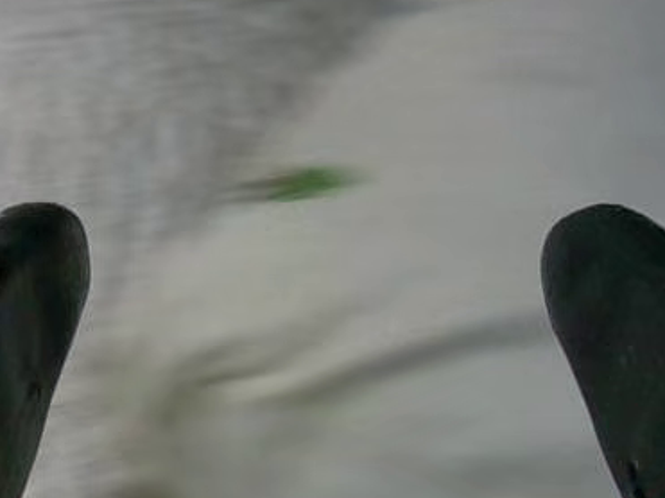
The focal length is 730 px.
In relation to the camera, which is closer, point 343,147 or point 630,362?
point 630,362

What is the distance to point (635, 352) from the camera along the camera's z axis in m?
0.083

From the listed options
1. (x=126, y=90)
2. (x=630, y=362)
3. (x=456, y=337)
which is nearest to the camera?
(x=630, y=362)

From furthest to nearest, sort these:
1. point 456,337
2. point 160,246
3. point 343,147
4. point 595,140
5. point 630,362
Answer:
point 160,246, point 343,147, point 595,140, point 456,337, point 630,362

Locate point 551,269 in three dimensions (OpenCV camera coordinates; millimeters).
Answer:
(30, 3, 105)

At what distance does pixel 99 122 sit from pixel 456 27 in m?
0.314

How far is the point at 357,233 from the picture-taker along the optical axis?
27.8cm

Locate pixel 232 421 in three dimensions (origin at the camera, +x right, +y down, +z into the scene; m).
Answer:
(-0.039, 0.067, 0.286)

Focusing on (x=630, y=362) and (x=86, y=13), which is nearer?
(x=630, y=362)

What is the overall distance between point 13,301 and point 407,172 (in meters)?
0.230

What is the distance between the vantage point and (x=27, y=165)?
0.526 m

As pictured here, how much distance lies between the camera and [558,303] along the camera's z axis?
0.103 m

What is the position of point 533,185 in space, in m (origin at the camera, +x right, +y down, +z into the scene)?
(0.073, -0.024, 0.272)

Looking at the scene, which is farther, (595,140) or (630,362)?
(595,140)

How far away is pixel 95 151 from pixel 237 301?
0.312 m

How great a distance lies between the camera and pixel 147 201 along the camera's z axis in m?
0.497

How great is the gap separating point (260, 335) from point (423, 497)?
0.080 m

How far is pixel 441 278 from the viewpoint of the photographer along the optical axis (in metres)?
0.257

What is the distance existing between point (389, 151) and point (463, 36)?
0.112 m

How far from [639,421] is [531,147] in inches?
8.58

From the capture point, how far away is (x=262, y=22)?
0.752 m

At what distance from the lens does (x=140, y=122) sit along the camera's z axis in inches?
22.79

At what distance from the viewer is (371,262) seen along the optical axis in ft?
0.881
